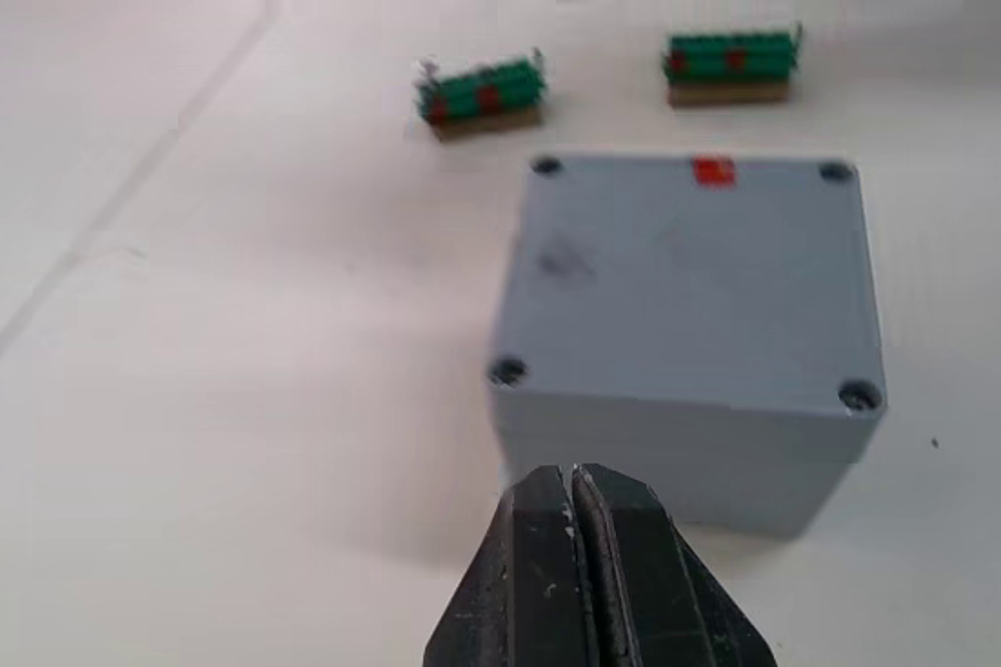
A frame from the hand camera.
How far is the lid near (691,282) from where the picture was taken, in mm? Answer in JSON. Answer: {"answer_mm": 140}
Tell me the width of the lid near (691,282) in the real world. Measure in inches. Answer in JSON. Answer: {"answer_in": 2.8}
